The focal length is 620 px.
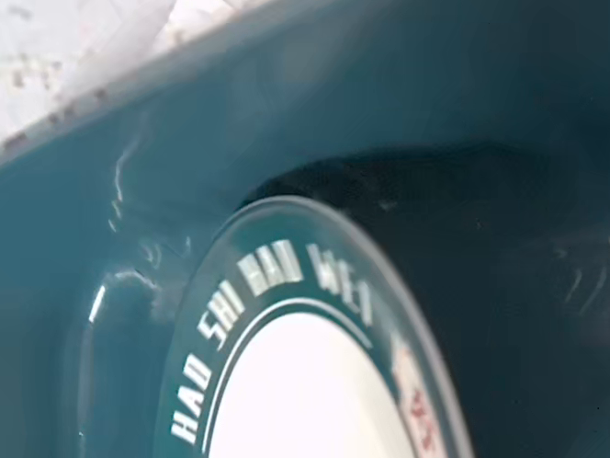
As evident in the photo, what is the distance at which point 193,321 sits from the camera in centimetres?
20.9

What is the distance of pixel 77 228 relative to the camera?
0.251m

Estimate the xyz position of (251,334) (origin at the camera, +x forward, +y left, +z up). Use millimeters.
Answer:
(182, 14, -29)

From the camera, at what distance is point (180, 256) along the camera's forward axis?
0.250 meters

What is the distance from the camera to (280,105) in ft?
0.472

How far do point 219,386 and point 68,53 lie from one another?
171 mm

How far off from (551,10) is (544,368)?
3.07 inches

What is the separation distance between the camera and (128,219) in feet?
0.778

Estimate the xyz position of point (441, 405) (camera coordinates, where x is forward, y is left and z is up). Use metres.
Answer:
(0.093, -0.021, -0.026)

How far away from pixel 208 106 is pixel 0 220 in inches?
5.19

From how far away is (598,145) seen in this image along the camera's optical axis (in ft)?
0.403

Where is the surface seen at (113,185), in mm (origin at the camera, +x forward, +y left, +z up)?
(212, 55, 11)

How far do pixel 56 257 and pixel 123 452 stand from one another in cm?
7.8

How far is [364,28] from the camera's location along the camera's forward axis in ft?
0.363

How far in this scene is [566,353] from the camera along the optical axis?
133mm

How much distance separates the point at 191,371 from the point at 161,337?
0.052 m

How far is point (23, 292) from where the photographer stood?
28.1 cm
